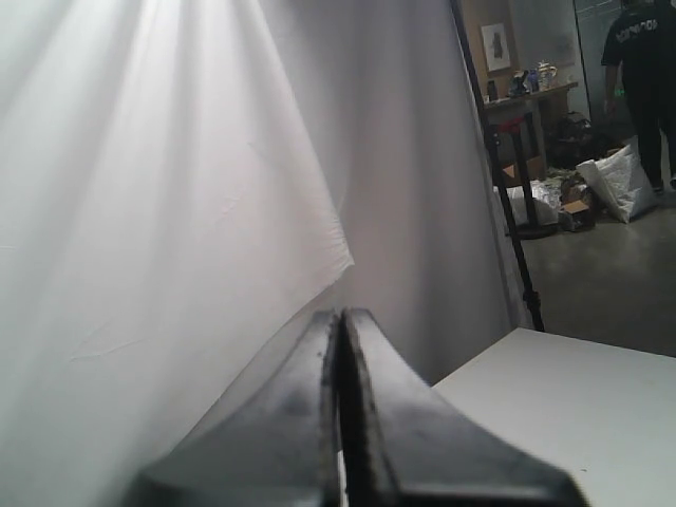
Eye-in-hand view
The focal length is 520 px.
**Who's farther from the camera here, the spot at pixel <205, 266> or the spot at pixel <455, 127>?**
spot at pixel <455, 127>

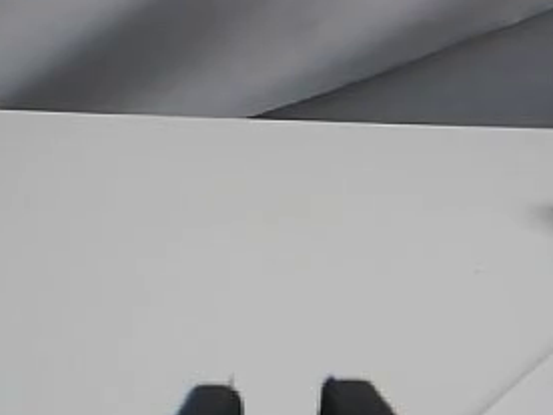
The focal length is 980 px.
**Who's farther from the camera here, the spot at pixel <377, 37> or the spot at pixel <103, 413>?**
spot at pixel <377, 37>

